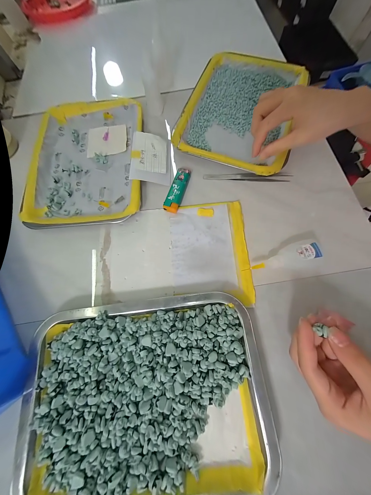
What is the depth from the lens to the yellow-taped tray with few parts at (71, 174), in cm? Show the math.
Opposite edges: (80, 102), (80, 225)
Physical size across the line of sight ≈ 21.2 cm
Size in the image = 225 − 102 = 123 px
Focal length ≈ 170 px
Distance = focal length × physical size / size in the image = 170 × 21.2 / 123 = 29.3 cm
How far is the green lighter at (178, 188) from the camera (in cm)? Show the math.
Opposite edges: (187, 168), (168, 212)
Physical size across the line of sight ≈ 7.5 cm
Size in the image = √((187 − 168)² + (212 − 168)²) = 48 px
Distance = focal length × physical size / size in the image = 170 × 7.5 / 48 = 26.6 cm
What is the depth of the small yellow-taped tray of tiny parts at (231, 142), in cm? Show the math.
Opposite edges: (175, 123), (289, 154)
Physical size across the line of sight ≈ 21.3 cm
Size in the image = √((289 − 175)² + (154 − 123)²) = 118 px
Distance = focal length × physical size / size in the image = 170 × 21.3 / 118 = 30.7 cm
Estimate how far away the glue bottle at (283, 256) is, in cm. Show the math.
Opposite edges: (251, 269), (315, 241)
Physical size across the line of sight ≈ 9.2 cm
Size in the image = √((315 − 251)² + (269 − 241)²) = 70 px
Distance = focal length × physical size / size in the image = 170 × 9.2 / 70 = 22.3 cm
